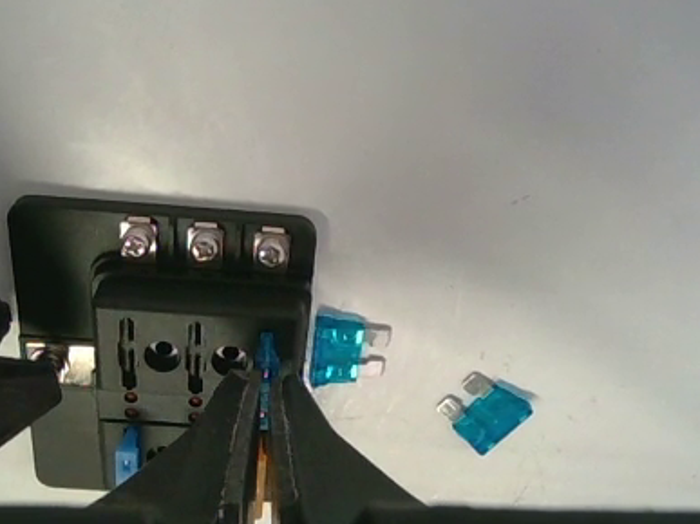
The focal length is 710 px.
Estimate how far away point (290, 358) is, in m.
0.157
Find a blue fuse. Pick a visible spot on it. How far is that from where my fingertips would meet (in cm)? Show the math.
Where the fingertips would meet: pixel (249, 387), depth ≈ 14.9 cm
Blue fuse: pixel (491, 409), depth ≈ 18.3 cm
Forward = object depth - fingertip depth = 18.3 - 14.9 = 3.4 cm
Right of the fingertips ≈ 6.1 cm
Down from the fingertips ≈ 1.0 cm
Straight-line distance = √(forward² + right² + down²) = √(3.4² + 6.1² + 1.0²) = 7.1 cm
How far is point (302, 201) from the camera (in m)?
0.160
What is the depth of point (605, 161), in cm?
15.3
